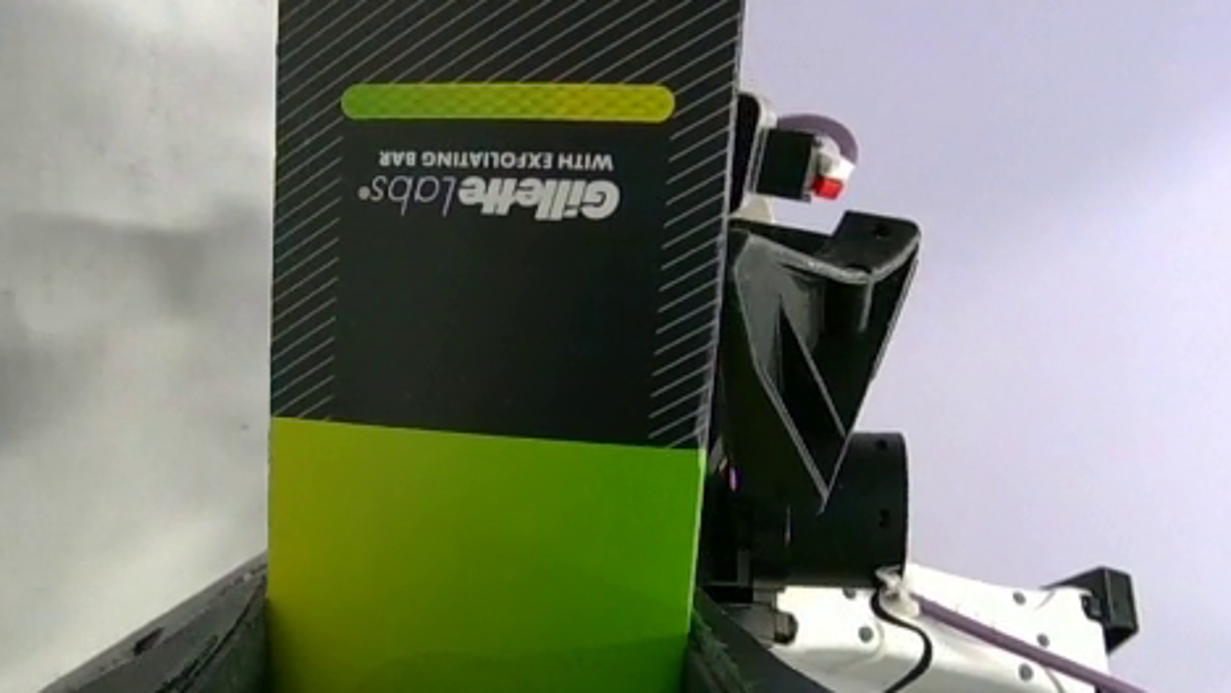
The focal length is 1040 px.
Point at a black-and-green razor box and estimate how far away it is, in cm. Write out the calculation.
Position in the image: (510, 1)
Endpoints: (274, 303), (715, 322)
Apparent size = sqrt((715 - 274)^2 + (322 - 303)^2) = 441 px
True size ≈ 5.2 cm
Depth = focal length * true size / apparent size = 1040 * 5.2 / 441 = 12.3 cm
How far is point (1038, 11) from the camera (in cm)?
77.1
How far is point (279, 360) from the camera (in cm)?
12.6
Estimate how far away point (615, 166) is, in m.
0.115
